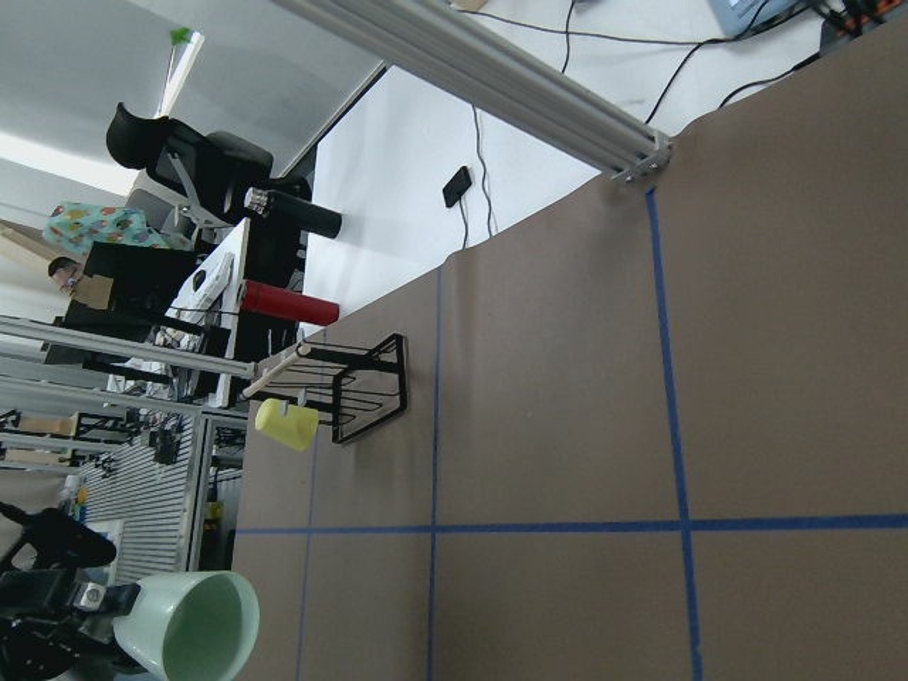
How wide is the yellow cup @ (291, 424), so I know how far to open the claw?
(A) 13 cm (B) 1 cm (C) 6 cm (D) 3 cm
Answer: (C)
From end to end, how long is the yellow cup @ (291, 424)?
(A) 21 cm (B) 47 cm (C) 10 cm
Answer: (C)
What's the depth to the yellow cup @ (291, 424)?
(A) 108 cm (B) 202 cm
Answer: (A)
